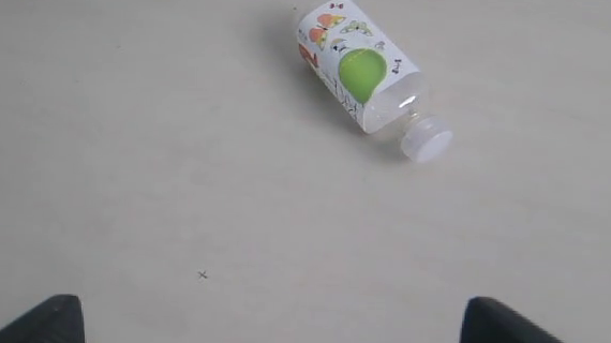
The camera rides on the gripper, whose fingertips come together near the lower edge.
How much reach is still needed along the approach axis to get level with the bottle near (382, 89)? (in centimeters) 35.1
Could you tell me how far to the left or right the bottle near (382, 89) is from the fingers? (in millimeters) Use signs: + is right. 97
